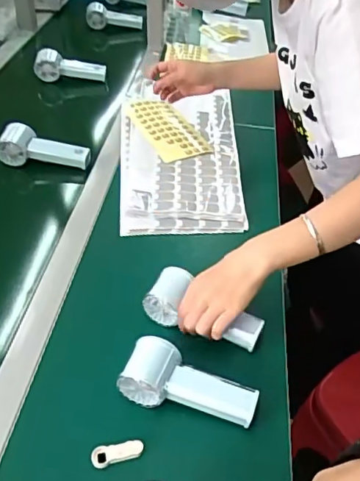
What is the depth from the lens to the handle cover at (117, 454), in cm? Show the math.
Edge pixels: (90, 460), (143, 443)
True size across the view ~ 5.7 cm
Size in pixels = sqrt((143 - 90)**2 + (460 - 443)**2) = 56 px
Focal length ~ 500 px
Distance = focal length * true size / size in pixels = 500 * 5.7 / 56 = 50.9 cm
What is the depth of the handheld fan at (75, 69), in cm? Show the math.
Edge pixels: (34, 60), (104, 82)
True size across the view ~ 16.4 cm
Size in pixels = sqrt((104 - 34)**2 + (82 - 60)**2) = 73 px
Distance = focal length * true size / size in pixels = 500 * 16.4 / 73 = 112.3 cm
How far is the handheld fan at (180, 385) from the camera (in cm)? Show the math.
Edge pixels: (127, 361), (251, 422)
True size across the view ~ 15.7 cm
Size in pixels = sqrt((251 - 127)**2 + (422 - 361)**2) = 138 px
Distance = focal length * true size / size in pixels = 500 * 15.7 / 138 = 56.9 cm
